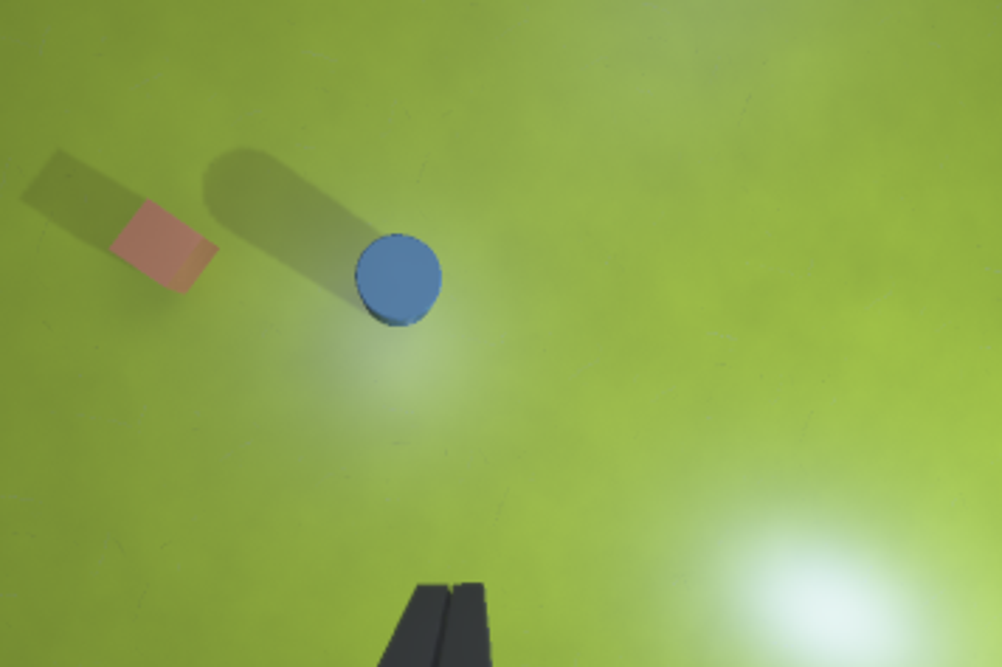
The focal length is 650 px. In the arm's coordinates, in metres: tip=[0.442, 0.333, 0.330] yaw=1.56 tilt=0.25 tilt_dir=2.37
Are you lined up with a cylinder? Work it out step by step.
Cylinder: at (398, 280)
Going straight down, the gripper lands at: (410, 440)
Error right in the picture: about -0.006 m
Error up in the picture: about 0.081 m
Picture right, in the arm's axes = (cos(yaw), sin(yaw)) = (cos(1.56), sin(1.56)) = (0.011, 1.000)
Picture up, in the arm's axes = (-sin(yaw), cos(yaw)) = (-1.000, 0.011)
Move = error right * picture right + error up * picture up = -0.006 * (0.011, 1.000) + 0.081 * (-1.000, 0.011) = (-0.081, -0.005) m
New position = tip + move = (0.442, 0.333) + (-0.081, -0.005) = (0.361, 0.328) m
Distance to move = sqrt((-0.081)^2 + (-0.005)^2) = 0.081 m
Lined up (within 0.02 m)? 0.081 >= 0.02, so no
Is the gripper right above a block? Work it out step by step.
Block: at (164, 249)
Going straight down, the gripper lands at: (410, 440)
Error right in the picture: about -0.114 m
Error up in the picture: about 0.098 m
Picture right, in the arm's axes = (cos(yaw), sin(yaw)) = (cos(1.56), sin(1.56)) = (0.011, 1.000)
Picture up, in the arm's axes = (-sin(yaw), cos(yaw)) = (-1.000, 0.011)
Move = error right * picture right + error up * picture up = -0.114 * (0.011, 1.000) + 0.098 * (-1.000, 0.011) = (-0.099, -0.113) m
New position = tip + move = (0.442, 0.333) + (-0.099, -0.113) = (0.343, 0.220) m
Distance to move = sqrt((-0.099)^2 + (-0.113)^2) = 0.150 m
Lined up (within 0.02 m)? 0.150 >= 0.02, so no
